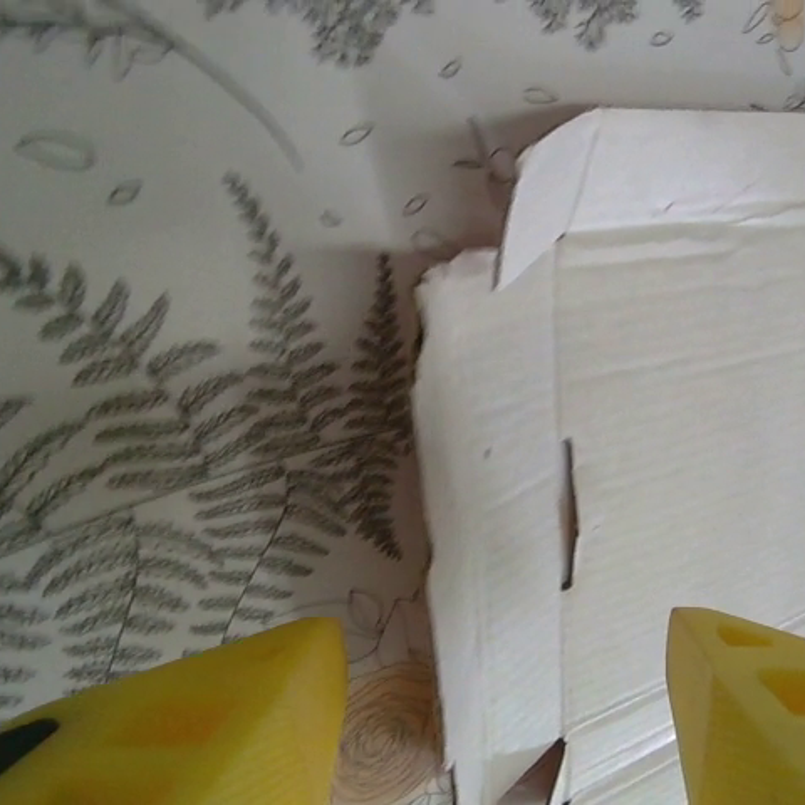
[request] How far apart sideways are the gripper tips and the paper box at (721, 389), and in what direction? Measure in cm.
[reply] Right: 6.0 cm.
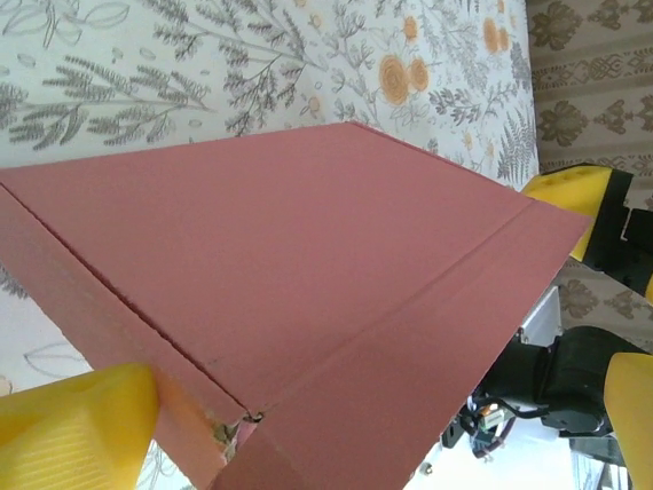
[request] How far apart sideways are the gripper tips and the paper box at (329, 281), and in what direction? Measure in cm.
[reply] Left: 1.3 cm.
